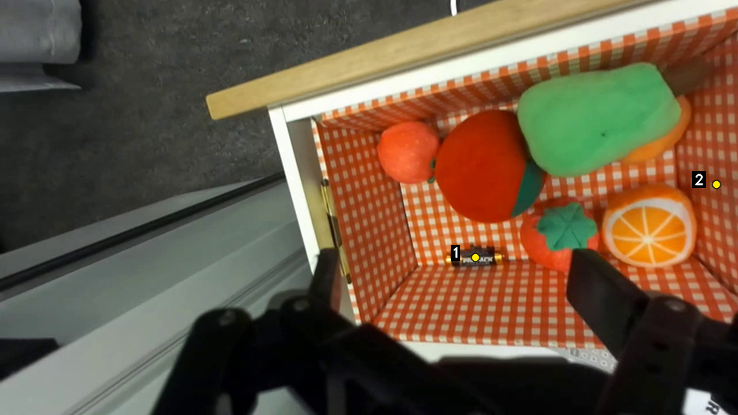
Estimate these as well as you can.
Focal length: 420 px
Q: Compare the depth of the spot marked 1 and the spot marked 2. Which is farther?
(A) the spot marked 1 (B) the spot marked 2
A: A
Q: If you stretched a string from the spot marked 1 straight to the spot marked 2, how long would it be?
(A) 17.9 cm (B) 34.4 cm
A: A
